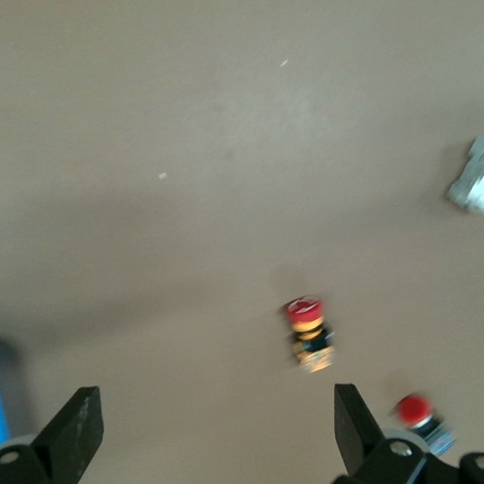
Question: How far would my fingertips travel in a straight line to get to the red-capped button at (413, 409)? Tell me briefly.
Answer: Approximately 16.3 in.

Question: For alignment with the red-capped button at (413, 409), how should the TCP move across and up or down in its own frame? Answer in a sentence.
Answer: Shift 8.8 in right and 6.9 in down.

